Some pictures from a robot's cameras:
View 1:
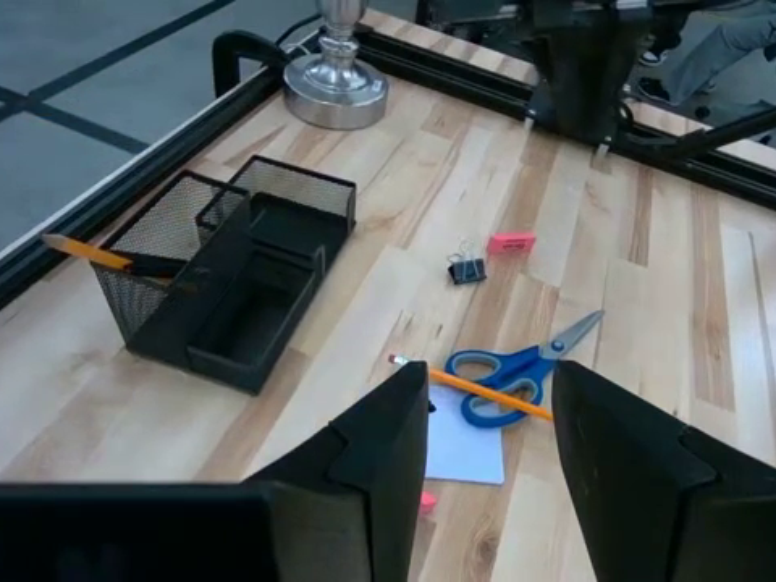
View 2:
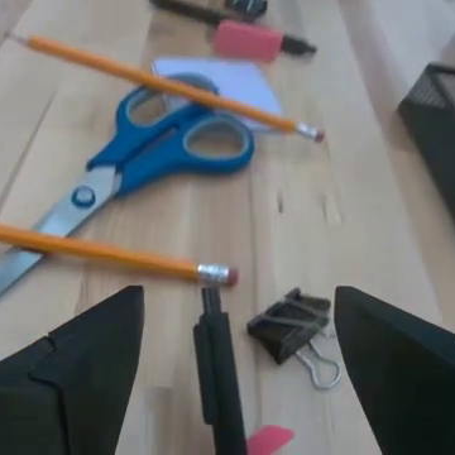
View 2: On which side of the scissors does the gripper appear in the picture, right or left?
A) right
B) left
A)
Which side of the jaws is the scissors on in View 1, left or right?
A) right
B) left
A)
